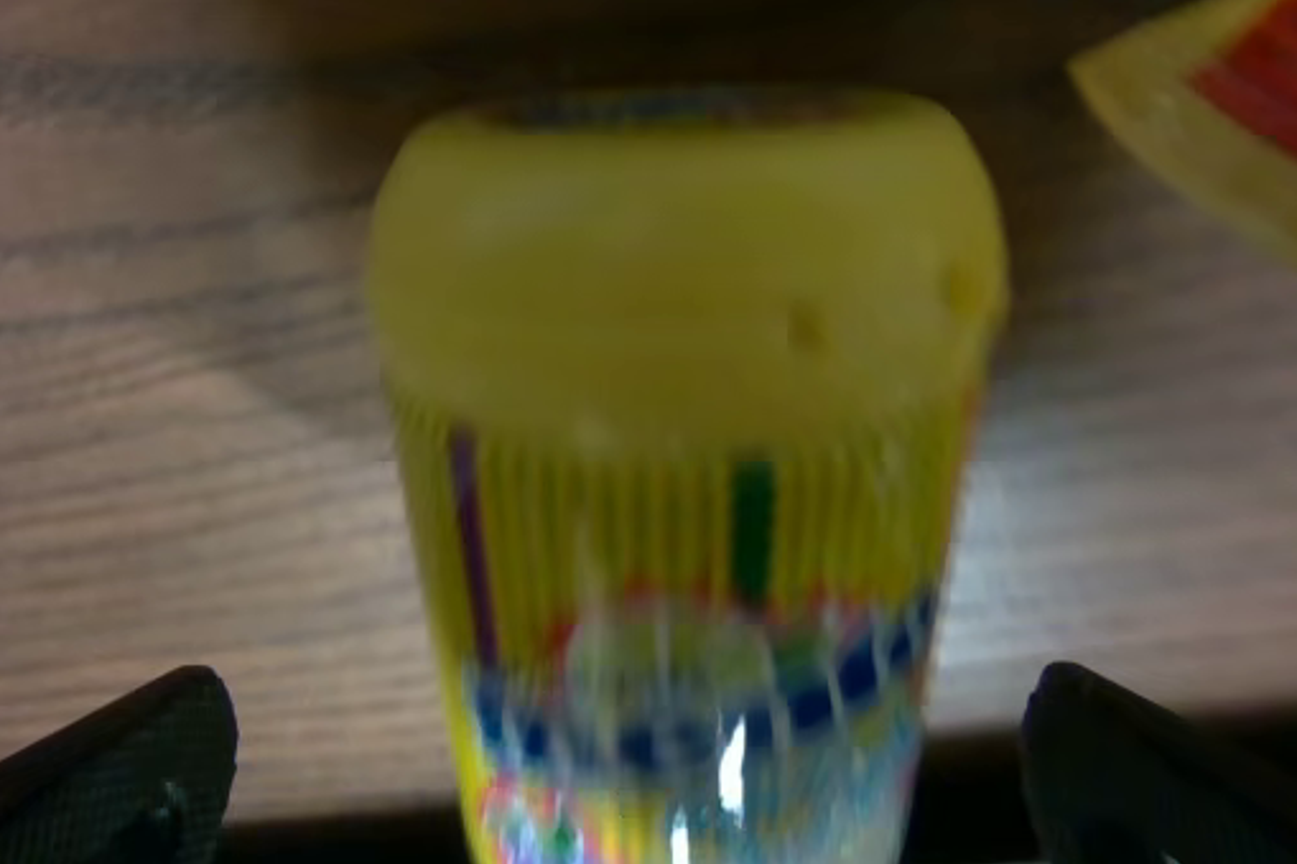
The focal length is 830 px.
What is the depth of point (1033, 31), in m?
0.093
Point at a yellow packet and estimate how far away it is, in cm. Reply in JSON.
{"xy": [1267, 90], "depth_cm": 8.1}
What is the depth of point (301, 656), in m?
0.148
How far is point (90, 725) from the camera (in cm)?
7.5
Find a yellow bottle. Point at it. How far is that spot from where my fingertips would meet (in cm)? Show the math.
Where the fingertips would meet: pixel (615, 731), depth ≈ 9.5 cm
Yellow bottle: pixel (689, 266), depth ≈ 5.5 cm
Ahead = object depth − fingertip depth = 5.5 − 9.5 = -4.0 cm
Right of the fingertips ≈ 0.5 cm
Down from the fingertips ≈ -4.6 cm
Total distance = √(ahead² + right² + down²) = √((-4.0)² + 0.5² + (-4.6)²) = 6.1 cm
